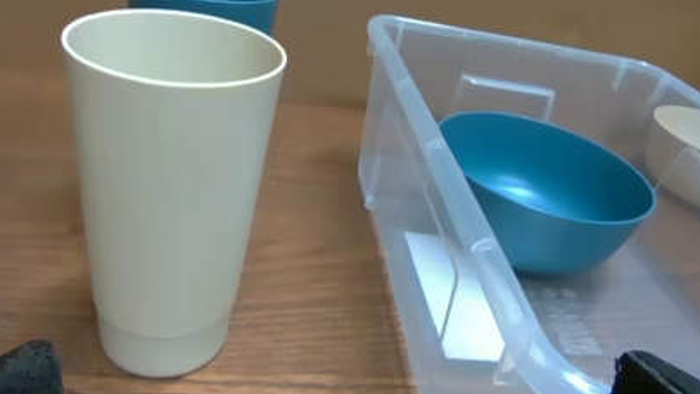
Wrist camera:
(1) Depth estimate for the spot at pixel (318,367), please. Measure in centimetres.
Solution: 31.6
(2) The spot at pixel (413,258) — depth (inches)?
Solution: 12.4
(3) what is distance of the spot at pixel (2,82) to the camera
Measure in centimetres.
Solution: 52.3
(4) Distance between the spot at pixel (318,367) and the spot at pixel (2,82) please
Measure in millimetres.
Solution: 428
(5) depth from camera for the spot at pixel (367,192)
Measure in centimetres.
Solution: 46.0
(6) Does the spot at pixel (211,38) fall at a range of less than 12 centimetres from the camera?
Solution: No
